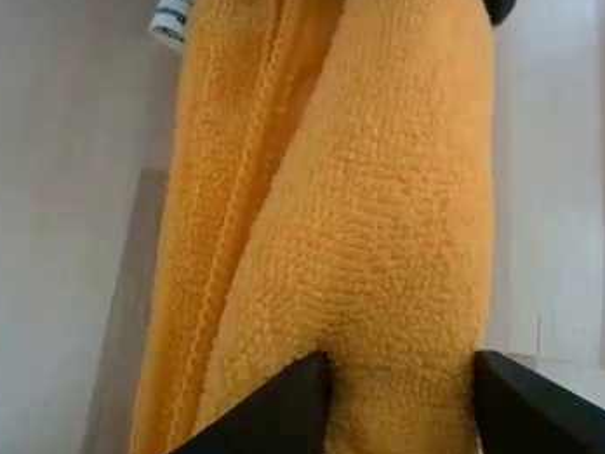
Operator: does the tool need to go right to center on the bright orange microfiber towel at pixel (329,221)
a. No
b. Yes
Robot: a
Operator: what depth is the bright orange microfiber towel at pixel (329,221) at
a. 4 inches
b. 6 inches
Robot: a
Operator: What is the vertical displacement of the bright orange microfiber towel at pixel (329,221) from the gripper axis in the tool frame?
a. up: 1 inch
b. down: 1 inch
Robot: a
